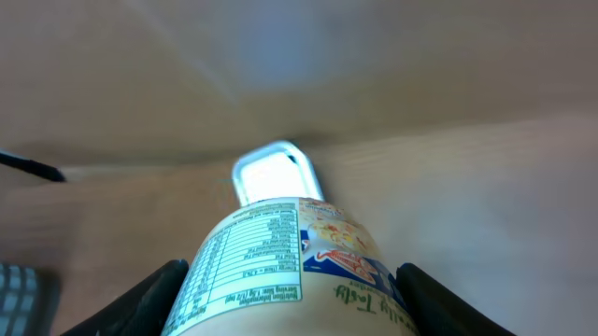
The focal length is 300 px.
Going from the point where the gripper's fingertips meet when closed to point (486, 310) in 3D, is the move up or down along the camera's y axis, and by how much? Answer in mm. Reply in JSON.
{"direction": "down", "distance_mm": 101}

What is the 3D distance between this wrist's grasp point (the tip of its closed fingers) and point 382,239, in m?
0.27

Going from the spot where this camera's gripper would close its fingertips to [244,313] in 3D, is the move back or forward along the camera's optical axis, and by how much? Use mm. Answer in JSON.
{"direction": "back", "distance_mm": 34}

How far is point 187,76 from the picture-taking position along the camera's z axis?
324 millimetres

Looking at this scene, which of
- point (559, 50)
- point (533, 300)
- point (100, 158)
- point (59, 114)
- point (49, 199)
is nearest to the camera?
point (559, 50)

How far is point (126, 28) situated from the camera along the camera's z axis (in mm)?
272

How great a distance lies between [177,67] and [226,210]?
0.22 m

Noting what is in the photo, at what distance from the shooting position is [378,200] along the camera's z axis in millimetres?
363

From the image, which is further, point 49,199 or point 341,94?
point 49,199

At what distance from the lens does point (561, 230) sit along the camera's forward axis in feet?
0.93

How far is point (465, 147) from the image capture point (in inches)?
13.63

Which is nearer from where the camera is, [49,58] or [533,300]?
[533,300]

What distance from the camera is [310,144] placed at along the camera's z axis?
43.0 centimetres

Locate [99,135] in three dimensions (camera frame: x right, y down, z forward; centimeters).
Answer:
(-31.0, -4.8, 47.3)

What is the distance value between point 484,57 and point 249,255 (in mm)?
286

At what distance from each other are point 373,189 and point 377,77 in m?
0.14

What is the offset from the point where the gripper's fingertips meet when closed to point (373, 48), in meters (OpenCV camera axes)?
(0.068, -0.140, 0.173)

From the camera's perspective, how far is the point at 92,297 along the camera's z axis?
49.1 centimetres

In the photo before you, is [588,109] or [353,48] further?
[588,109]

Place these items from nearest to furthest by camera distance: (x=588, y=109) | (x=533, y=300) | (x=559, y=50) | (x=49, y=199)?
(x=559, y=50)
(x=533, y=300)
(x=588, y=109)
(x=49, y=199)

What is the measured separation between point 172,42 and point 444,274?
1.152 ft

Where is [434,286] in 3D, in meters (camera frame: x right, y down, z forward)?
(0.035, 0.030, 0.075)

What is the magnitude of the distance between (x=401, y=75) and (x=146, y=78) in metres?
0.27

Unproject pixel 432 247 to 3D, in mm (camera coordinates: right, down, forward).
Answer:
(145, 87, 321)

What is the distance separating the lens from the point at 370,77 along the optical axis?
304mm

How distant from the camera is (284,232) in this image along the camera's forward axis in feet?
0.26

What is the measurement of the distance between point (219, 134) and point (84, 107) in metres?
0.18
